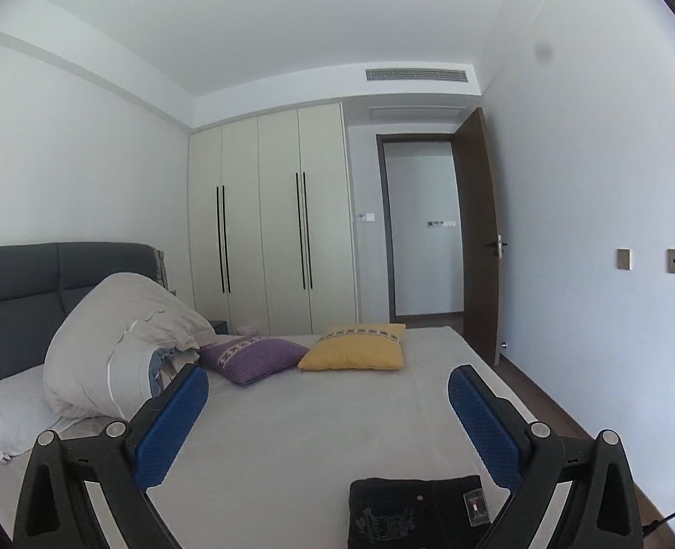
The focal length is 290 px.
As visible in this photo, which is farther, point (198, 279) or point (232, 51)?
point (198, 279)

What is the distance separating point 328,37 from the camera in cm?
163.5

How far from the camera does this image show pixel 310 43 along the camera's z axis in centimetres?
169.4

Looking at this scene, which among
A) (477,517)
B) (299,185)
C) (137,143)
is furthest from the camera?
(299,185)

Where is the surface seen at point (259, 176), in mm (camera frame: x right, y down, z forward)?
(-620, -786, 2231)

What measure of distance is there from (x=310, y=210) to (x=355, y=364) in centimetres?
147.5

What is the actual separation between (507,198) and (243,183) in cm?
211.0

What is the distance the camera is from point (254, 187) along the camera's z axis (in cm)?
223.6

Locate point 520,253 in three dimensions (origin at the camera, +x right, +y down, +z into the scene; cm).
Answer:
(137.4, -16.9, 192.0)

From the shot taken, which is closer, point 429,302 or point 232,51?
point 232,51

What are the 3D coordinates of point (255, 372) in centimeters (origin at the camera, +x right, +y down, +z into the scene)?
(-30.1, 35.8, 101.5)

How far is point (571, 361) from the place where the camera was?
131.5cm

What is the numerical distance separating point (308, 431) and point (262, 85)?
251.7cm

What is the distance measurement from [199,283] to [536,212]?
2.606m

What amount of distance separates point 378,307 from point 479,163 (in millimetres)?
1662

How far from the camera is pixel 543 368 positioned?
1622 millimetres

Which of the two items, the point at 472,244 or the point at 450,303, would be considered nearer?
the point at 472,244

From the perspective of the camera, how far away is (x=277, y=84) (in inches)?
82.11

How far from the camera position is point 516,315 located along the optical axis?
2025mm

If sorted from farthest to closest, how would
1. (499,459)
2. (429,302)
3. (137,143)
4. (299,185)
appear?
(429,302), (299,185), (137,143), (499,459)

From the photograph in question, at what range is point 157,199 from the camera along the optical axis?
5.992 feet

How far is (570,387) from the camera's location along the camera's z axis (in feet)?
4.223

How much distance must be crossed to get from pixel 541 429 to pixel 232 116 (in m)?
2.641
